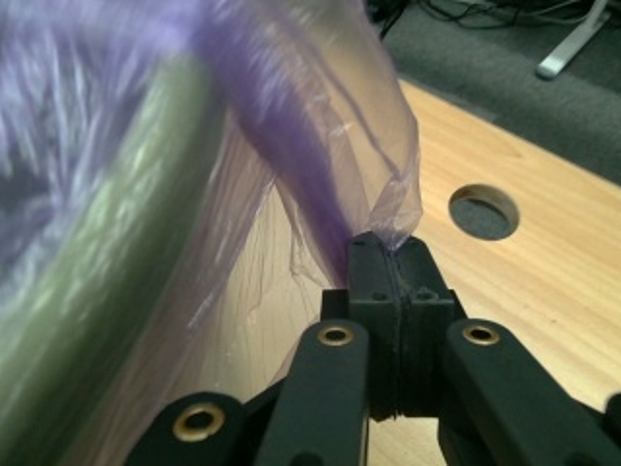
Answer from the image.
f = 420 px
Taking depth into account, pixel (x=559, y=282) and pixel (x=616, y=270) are 4.1 centimeters apart.
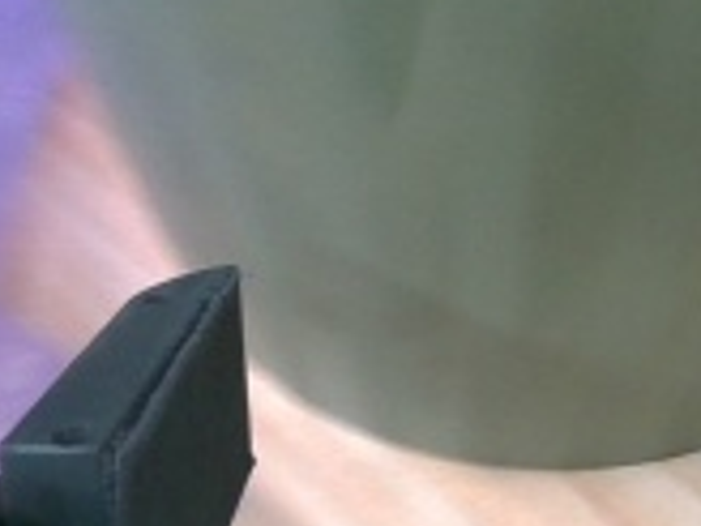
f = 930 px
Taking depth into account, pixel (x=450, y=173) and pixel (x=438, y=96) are 1.1 centimeters apart.
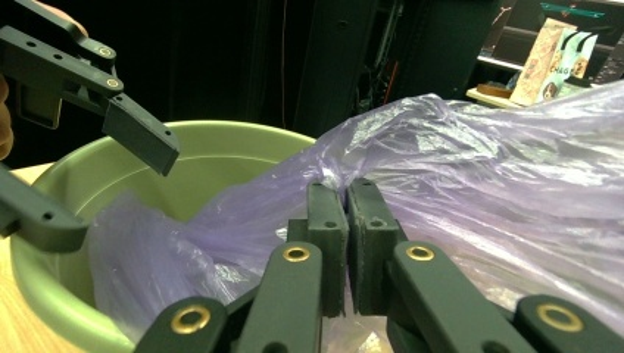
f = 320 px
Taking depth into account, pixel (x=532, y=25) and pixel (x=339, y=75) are 86.2 centimeters apart.
